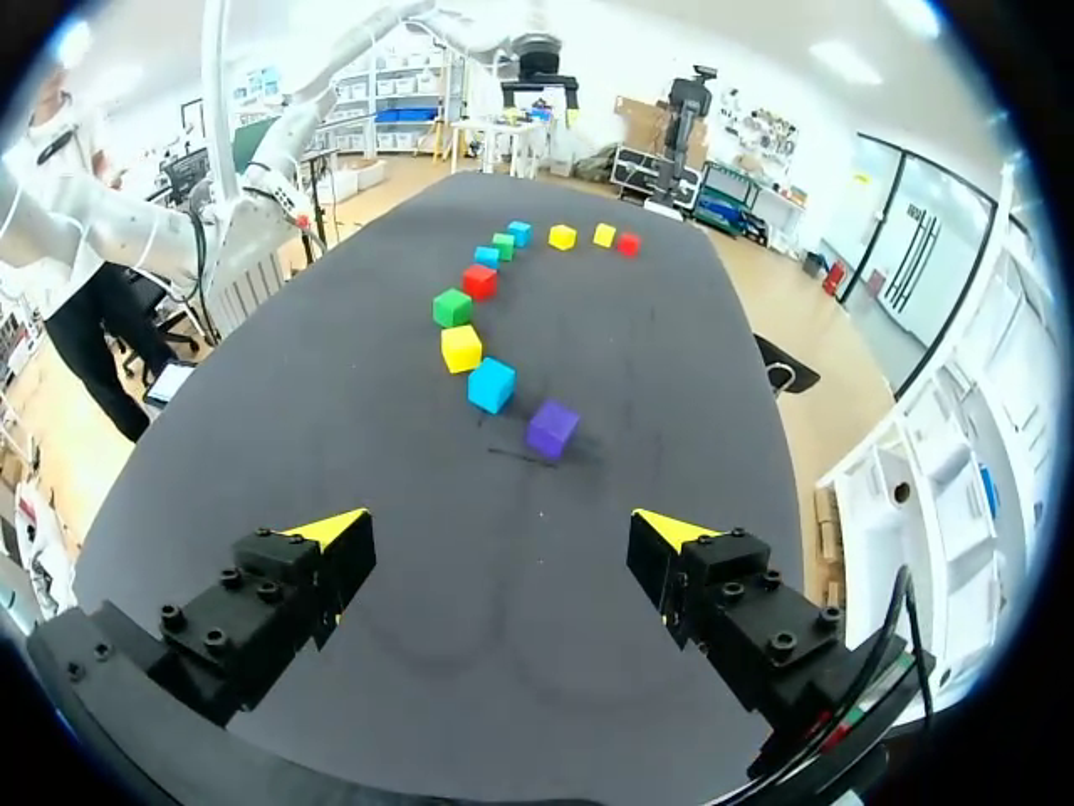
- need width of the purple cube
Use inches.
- 1.3 in
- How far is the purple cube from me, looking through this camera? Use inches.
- 10.6 in
